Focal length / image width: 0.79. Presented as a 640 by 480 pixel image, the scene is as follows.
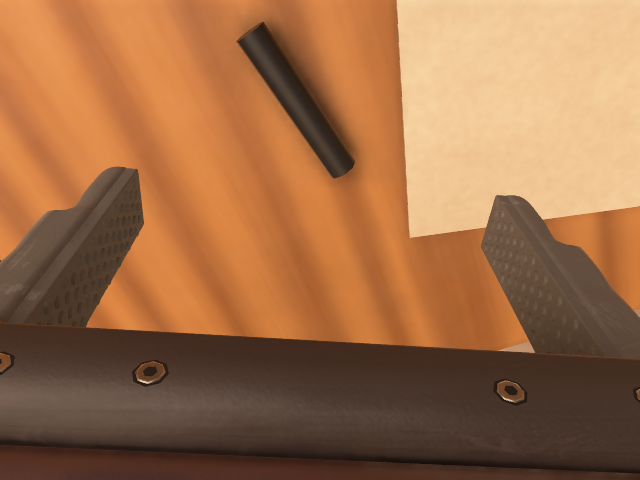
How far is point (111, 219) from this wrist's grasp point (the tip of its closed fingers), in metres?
0.062

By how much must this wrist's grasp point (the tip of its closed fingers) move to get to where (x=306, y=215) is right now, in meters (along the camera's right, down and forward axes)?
(-0.007, -0.005, 0.138)

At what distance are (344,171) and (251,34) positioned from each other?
0.268ft

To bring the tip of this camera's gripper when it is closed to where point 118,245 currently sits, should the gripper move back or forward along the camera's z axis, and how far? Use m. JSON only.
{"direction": "back", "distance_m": 0.023}

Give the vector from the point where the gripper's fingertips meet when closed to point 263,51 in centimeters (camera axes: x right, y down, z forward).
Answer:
(-2.5, -7.8, 7.3)

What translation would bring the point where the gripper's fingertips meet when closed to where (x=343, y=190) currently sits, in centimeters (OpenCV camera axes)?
(1.4, -1.9, 13.0)

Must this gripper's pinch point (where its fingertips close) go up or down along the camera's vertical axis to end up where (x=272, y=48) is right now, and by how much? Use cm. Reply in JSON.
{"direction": "up", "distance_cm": 8.0}

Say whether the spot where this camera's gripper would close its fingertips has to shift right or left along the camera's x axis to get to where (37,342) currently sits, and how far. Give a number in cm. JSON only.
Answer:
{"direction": "left", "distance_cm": 4.0}

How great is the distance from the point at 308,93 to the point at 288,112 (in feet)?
0.045

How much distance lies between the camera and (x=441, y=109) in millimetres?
268

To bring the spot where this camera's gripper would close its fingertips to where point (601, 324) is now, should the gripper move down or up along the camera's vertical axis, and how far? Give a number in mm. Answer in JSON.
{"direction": "down", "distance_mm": 28}

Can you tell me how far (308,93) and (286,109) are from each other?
14mm

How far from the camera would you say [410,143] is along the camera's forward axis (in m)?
0.278

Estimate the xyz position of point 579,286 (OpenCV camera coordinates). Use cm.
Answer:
(6.1, 1.1, 11.9)

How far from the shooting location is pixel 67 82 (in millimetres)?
256

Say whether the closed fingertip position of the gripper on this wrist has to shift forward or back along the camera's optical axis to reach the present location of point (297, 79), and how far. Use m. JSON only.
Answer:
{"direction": "forward", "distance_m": 0.085}

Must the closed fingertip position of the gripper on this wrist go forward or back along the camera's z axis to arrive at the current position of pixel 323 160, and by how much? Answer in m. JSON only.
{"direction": "forward", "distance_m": 0.105}

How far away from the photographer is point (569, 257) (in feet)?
0.425

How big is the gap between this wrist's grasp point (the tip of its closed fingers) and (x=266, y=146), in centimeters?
12.5

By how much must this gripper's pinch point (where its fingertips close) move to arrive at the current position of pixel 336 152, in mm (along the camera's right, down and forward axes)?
(9, -36, 102)
